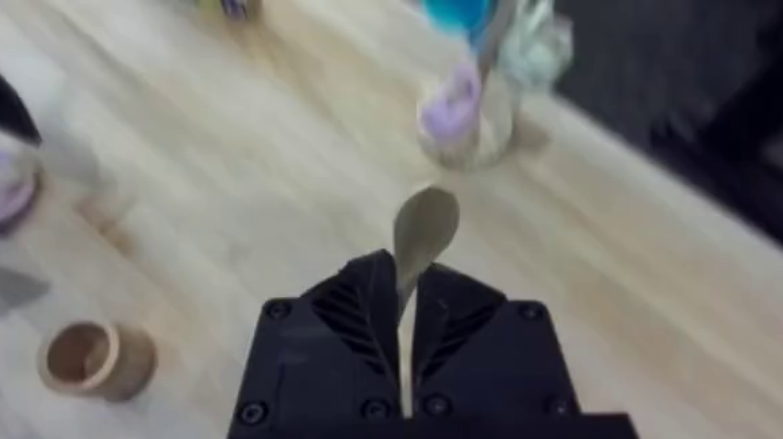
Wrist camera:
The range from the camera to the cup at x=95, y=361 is 0.389 m.
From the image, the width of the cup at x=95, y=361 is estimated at 0.056 m.
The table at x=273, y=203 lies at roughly 0.477 m from the camera.
